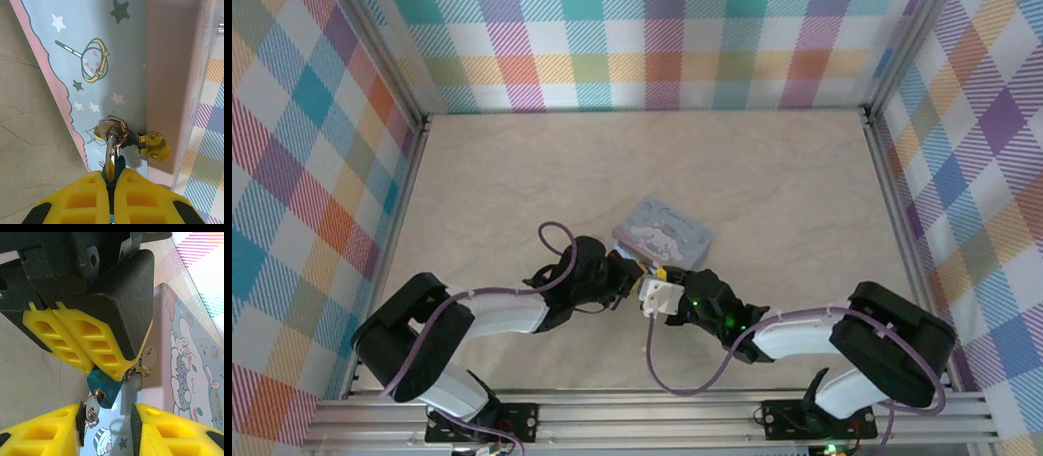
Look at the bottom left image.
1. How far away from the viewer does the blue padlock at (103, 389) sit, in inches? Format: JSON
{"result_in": 4.0}
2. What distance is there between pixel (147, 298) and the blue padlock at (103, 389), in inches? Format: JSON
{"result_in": 2.1}
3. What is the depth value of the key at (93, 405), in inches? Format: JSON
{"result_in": 3.9}
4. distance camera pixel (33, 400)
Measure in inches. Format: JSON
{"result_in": 5.4}
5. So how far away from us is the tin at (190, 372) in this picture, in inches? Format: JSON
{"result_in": 5.7}
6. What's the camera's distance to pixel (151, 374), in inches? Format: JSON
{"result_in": 4.7}
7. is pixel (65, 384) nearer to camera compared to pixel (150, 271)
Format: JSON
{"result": false}
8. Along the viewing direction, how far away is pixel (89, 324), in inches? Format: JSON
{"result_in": 2.9}
